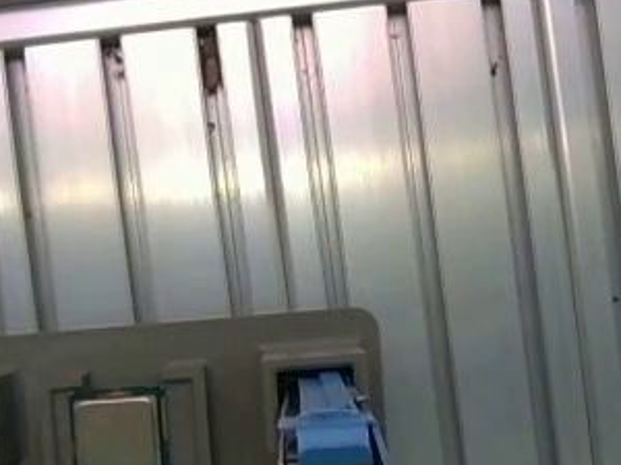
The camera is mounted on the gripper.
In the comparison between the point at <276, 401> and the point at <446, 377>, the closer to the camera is the point at <276, 401>.
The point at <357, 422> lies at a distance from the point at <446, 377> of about 165 millimeters.
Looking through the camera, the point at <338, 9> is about 350 millimeters away.
